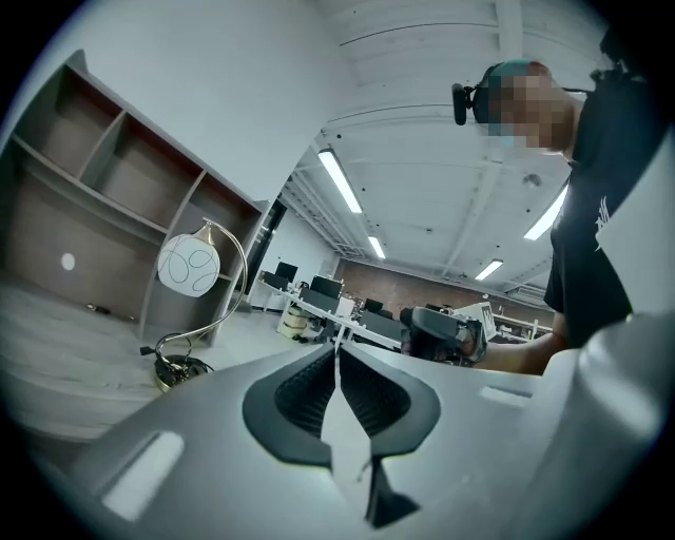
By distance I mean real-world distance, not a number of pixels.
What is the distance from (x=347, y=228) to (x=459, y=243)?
272.8 centimetres

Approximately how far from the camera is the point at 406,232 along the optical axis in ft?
11.04

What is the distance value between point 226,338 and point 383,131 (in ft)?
10.78

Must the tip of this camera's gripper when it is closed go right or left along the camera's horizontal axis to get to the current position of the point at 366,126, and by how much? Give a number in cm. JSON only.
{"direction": "right", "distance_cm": 31.3}

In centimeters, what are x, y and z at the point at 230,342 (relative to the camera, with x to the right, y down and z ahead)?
(-145.1, 101.6, 178.9)

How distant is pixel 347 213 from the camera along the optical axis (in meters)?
3.55

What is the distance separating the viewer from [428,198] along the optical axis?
85.75 inches

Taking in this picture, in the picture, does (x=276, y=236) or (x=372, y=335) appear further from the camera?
(x=276, y=236)

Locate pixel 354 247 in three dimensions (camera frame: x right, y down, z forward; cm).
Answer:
(48.2, -57.3, 457.9)

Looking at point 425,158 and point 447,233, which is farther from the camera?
point 447,233

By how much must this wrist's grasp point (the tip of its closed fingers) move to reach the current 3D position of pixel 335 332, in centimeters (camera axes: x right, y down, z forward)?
(-5.8, 132.4, 307.1)

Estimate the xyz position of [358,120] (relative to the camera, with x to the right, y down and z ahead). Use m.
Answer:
(0.223, -1.655, 1.417)

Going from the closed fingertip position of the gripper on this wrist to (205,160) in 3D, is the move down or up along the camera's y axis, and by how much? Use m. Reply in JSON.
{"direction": "up", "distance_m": 0.454}

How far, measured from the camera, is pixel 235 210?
0.59 meters

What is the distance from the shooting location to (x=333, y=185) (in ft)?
8.98

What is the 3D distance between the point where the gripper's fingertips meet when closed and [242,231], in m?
0.67

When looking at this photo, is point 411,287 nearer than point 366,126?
No

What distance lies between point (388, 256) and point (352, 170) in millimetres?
2856

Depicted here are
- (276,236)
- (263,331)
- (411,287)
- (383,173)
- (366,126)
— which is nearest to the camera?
(366,126)

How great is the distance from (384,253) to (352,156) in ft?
9.44

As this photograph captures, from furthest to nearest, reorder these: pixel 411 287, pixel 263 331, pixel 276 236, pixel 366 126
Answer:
pixel 411 287 → pixel 276 236 → pixel 263 331 → pixel 366 126

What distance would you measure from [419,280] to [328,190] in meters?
3.44

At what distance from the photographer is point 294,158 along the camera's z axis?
2.536 ft

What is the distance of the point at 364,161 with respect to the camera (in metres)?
2.00

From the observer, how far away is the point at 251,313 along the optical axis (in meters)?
3.26

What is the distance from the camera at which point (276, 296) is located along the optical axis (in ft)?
13.49

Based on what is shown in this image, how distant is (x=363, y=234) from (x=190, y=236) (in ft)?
13.89
